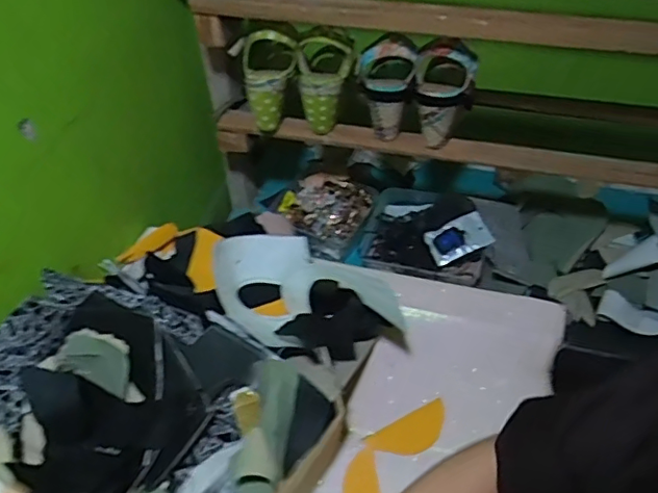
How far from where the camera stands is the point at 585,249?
0.963 metres

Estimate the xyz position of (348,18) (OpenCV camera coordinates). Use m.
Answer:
(0.024, -0.285, 0.732)

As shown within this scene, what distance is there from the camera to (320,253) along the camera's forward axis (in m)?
1.008

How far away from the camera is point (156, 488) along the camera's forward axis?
59.0 centimetres

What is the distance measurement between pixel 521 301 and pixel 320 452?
13.83 inches

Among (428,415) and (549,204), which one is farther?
(549,204)

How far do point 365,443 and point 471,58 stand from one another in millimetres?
494

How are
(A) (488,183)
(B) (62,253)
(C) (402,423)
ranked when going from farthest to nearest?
1. (A) (488,183)
2. (B) (62,253)
3. (C) (402,423)

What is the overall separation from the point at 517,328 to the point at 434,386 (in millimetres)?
138

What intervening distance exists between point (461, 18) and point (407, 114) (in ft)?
0.520

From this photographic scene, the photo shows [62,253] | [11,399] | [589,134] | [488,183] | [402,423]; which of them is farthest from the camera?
[488,183]

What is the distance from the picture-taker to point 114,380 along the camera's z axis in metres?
0.611

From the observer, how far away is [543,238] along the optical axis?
969 millimetres

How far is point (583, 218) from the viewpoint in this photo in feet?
3.229

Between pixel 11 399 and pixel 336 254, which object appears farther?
pixel 336 254

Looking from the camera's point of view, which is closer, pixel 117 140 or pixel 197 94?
pixel 117 140

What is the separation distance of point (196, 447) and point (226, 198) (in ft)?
1.992

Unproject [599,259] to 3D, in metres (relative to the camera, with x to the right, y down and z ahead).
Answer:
(0.440, 0.021, 0.953)

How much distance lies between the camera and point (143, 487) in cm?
58.2

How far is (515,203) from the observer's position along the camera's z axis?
39.20 inches

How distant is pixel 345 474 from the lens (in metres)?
0.646

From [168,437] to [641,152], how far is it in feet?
2.660

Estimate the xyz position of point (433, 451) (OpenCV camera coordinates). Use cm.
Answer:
(11.8, 23.2, 66.0)
